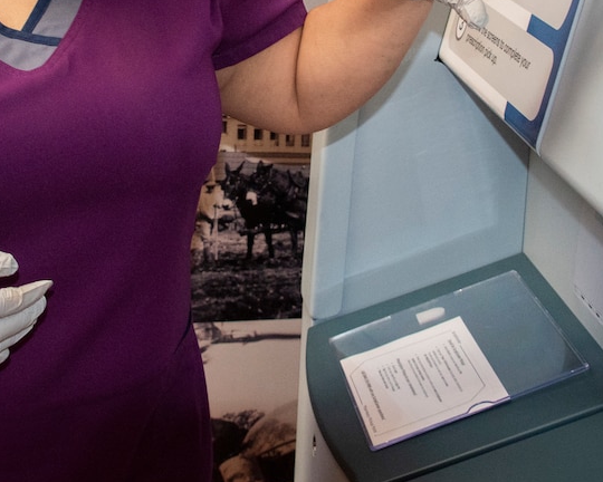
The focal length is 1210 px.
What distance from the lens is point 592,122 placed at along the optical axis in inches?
46.9

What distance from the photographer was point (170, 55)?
1.30m

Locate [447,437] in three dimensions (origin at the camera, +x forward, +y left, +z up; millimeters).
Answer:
(1497, -171, -232)

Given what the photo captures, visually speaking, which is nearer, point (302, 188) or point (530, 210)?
point (530, 210)

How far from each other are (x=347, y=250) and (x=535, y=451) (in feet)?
1.46

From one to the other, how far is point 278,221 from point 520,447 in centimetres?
90

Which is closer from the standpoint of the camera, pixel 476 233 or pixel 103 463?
pixel 103 463

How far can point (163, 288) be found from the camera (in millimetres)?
1360

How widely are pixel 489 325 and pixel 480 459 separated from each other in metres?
0.26

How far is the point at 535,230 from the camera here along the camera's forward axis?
175 centimetres

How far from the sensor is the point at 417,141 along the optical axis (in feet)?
5.63

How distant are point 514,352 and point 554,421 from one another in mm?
147

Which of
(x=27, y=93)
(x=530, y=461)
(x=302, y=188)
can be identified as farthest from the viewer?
(x=302, y=188)

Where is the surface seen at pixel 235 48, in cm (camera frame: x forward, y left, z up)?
(146, 8, 24)

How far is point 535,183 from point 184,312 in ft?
1.88

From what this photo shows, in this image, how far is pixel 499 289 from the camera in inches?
68.3

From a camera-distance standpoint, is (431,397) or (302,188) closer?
(431,397)

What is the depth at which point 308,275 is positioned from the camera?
1779mm

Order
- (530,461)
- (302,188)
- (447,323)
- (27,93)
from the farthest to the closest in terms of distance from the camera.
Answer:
1. (302,188)
2. (447,323)
3. (530,461)
4. (27,93)

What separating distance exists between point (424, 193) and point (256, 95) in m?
0.35

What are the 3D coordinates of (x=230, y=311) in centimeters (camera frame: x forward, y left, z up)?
(227, 13, -13)

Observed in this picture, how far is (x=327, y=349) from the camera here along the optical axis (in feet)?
5.70

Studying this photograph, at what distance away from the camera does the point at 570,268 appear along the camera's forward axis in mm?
1632
